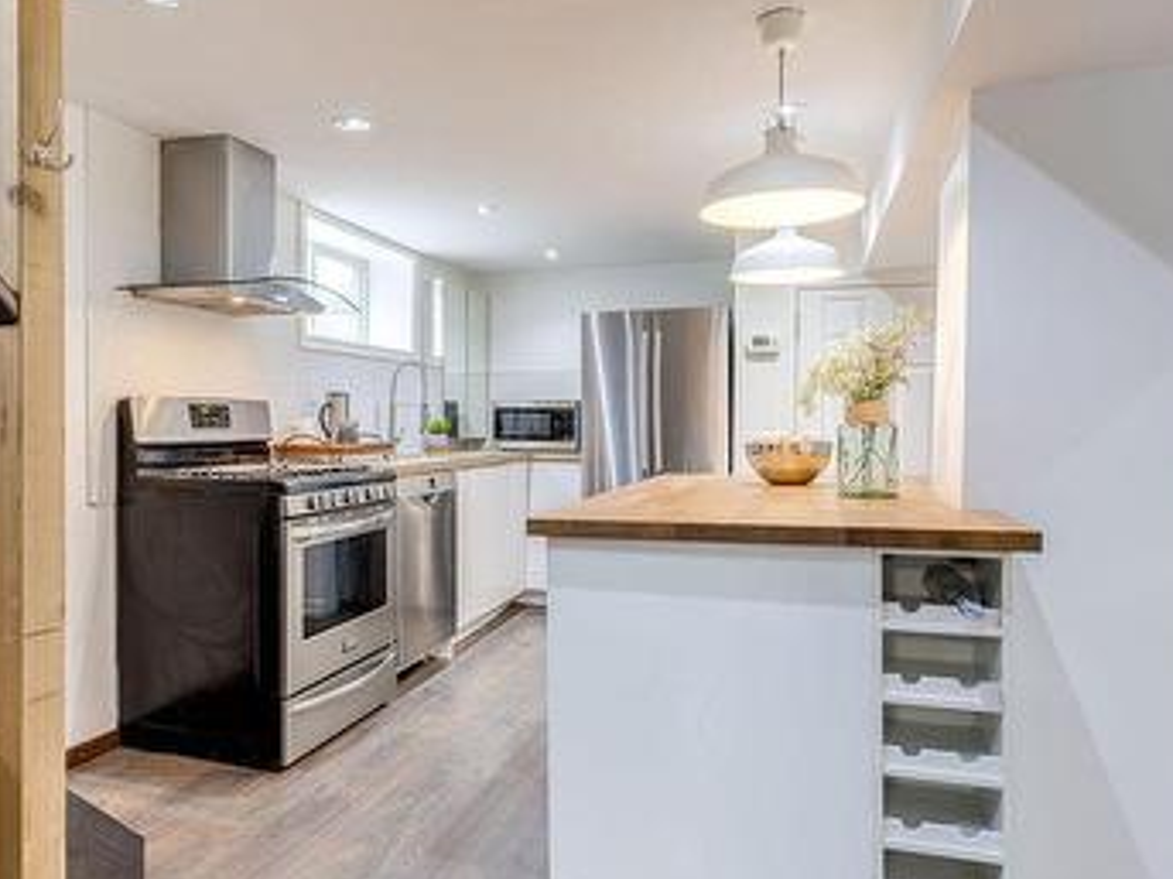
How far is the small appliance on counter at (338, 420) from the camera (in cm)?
404.7
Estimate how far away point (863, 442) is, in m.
2.31
